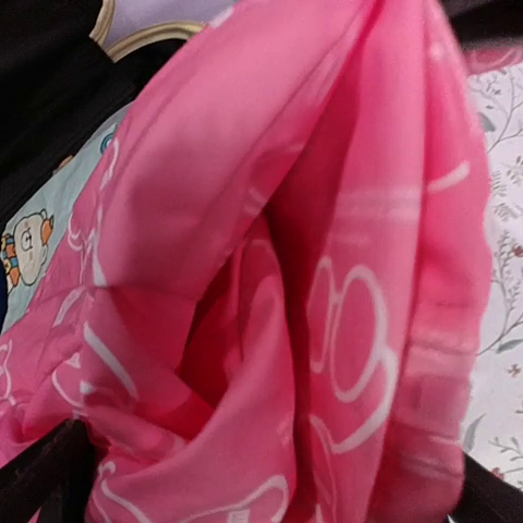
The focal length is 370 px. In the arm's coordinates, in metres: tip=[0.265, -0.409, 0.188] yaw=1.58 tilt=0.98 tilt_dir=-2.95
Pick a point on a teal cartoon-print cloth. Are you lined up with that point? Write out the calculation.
Teal cartoon-print cloth: at (32, 236)
Where the gripper would land if lowered straight down: (242, 444)
Offset right in the image ~ -0.233 m
Offset up in the image ~ 0.170 m
Image right, in the arm's axes = (cos(yaw), sin(yaw)) = (cos(1.58), sin(1.58)) = (-0.009, 1.000)
Image up, in the arm's axes = (-sin(yaw), cos(yaw)) = (-1.000, -0.009)
Move = offset right * image right + offset up * image up = -0.233 * (-0.009, 1.000) + 0.170 * (-1.000, -0.009) = (-0.168, -0.235) m
Goal = tip + move = (0.265, -0.409) + (-0.168, -0.235) = (0.097, -0.644) m
Distance to move = sqrt((-0.168)**2 + (-0.235)**2) = 0.289 m
Lined up (within 0.02 m)? 0.289 >= 0.02, so no
